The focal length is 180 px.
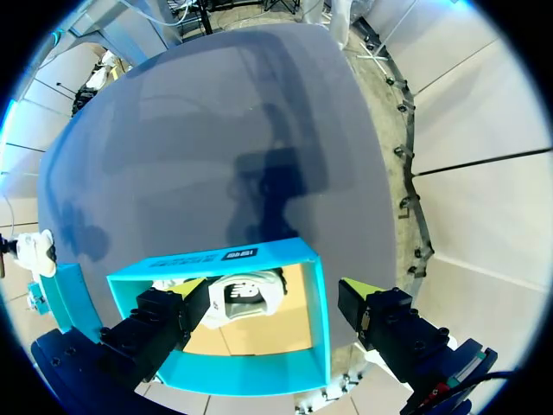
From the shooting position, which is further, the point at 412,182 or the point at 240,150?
the point at 412,182

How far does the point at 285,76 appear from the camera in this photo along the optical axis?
35.3 centimetres

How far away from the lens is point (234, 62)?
347mm

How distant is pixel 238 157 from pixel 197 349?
19.57 inches

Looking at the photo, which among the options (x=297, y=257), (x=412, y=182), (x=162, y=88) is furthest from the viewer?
(x=412, y=182)

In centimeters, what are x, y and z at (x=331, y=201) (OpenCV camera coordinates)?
(11.5, -2.0, 36.1)

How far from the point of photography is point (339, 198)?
362 mm

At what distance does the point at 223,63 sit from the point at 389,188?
0.522 metres

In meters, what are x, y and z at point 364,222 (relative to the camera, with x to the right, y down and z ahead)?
(0.194, 0.024, 0.365)

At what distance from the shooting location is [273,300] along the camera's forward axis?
26.4 centimetres

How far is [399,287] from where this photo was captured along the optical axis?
1.194 m

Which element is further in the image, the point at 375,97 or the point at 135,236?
the point at 375,97

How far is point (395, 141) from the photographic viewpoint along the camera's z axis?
1.164m

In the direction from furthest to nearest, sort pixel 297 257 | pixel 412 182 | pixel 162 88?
pixel 412 182
pixel 162 88
pixel 297 257

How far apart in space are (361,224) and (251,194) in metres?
0.243

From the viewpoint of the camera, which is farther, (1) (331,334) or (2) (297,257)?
(1) (331,334)

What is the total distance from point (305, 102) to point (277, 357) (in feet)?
1.995

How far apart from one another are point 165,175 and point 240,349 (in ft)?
1.494

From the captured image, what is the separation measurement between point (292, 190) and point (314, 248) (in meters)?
0.125

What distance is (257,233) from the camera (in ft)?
1.174

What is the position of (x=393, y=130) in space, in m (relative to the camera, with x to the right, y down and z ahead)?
(0.972, -0.670, 1.162)

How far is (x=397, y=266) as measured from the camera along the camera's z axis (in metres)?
1.188

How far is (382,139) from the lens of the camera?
1.159 m
